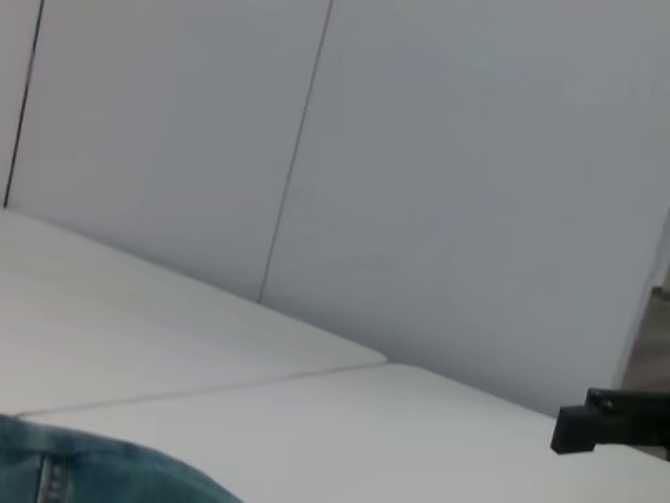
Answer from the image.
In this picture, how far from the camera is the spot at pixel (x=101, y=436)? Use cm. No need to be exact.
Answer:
42 centimeters from the camera.
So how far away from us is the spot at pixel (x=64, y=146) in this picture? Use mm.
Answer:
It's roughly 1250 millimeters from the lens.
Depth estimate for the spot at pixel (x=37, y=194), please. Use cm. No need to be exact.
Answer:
Its depth is about 127 centimeters.
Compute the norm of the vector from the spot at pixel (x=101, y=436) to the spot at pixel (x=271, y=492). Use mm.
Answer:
I'd say 167 millimeters.
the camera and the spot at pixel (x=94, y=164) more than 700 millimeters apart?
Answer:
yes
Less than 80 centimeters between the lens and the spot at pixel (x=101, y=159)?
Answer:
no
